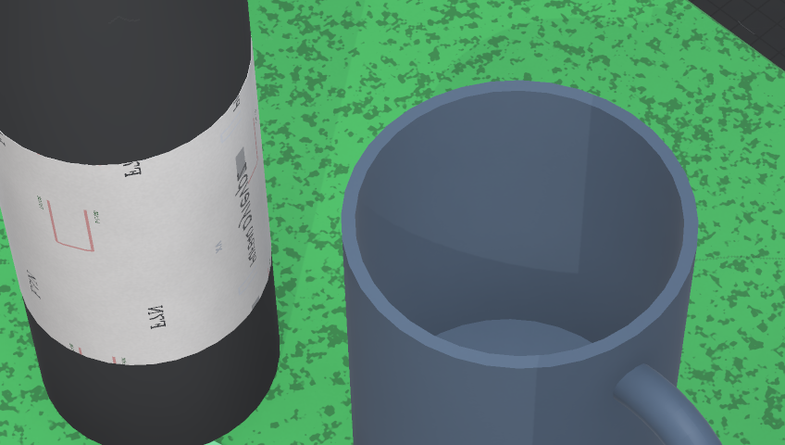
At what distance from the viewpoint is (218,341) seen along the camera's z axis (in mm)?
568

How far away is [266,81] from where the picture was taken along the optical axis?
668 mm

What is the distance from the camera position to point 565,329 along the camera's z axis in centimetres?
61.2

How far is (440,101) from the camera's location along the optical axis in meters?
0.540

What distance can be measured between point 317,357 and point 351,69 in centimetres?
9.4

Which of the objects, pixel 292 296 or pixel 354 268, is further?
pixel 292 296

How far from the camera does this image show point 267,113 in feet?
2.170

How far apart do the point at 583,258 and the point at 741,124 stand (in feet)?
0.306

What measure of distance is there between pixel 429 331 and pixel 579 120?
0.086 metres

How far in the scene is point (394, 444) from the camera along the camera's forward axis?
1.788 ft

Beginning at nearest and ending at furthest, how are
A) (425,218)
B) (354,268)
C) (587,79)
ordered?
1. (354,268)
2. (425,218)
3. (587,79)

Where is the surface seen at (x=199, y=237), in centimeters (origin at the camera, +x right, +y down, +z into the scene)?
(-4.2, 0.3, 53.4)

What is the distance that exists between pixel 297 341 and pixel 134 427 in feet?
0.171

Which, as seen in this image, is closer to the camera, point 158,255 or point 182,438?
point 158,255

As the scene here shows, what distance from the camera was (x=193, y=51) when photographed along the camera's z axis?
0.490 m

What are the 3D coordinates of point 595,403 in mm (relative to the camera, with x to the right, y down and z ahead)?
(43, 38, 516)

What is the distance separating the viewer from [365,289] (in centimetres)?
51.1

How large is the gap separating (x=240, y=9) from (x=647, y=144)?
0.096m

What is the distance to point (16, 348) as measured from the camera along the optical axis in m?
0.618

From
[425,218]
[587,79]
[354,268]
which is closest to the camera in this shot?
[354,268]

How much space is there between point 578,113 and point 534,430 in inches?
2.88

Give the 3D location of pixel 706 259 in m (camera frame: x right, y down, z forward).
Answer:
(0.081, 0.009, 0.631)

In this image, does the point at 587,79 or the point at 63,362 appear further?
the point at 587,79
